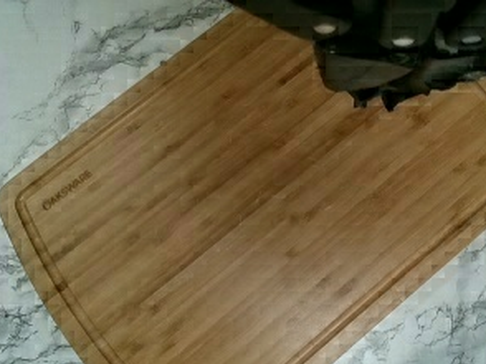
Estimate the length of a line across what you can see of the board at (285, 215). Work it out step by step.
Actual span ≈ 29.3 cm
Opposite edges: (168, 62), (371, 326)
Span in pixels = √((371 - 168)² + (326 - 62)²) = 333 px
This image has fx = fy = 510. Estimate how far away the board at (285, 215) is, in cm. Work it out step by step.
Distance = focal length × actual span / span in pixels = 510 × 29.3 / 333 = 44.9 cm
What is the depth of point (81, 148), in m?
0.454
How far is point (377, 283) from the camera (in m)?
0.424
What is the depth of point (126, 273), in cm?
42.9
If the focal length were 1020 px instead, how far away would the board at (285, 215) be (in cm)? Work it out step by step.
Distance = focal length × actual span / span in pixels = 1020 × 29.3 / 333 = 89.7 cm
